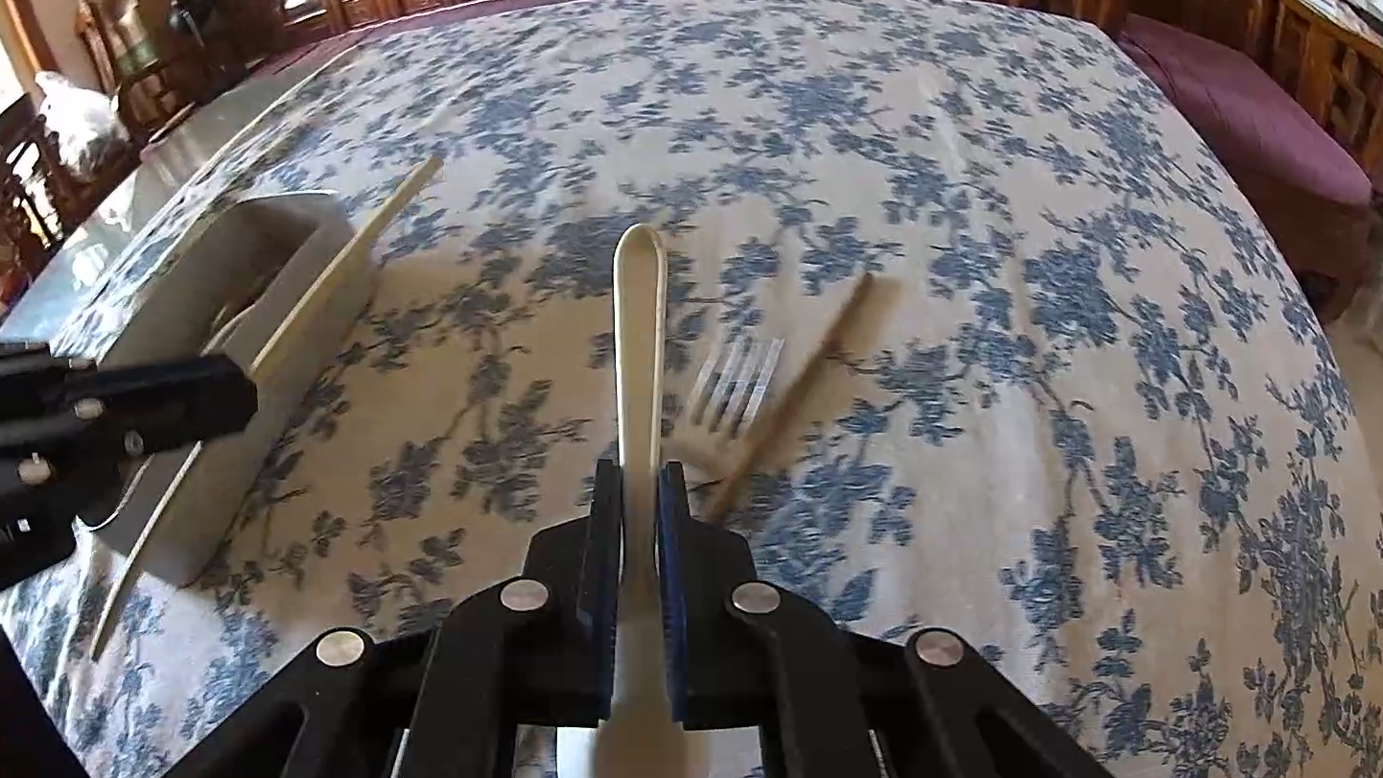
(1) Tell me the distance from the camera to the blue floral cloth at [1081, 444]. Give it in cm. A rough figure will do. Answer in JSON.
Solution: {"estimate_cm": 17}
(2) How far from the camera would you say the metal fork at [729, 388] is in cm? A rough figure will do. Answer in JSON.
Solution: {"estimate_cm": 21}
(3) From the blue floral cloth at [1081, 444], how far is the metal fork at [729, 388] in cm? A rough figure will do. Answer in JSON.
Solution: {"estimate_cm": 14}
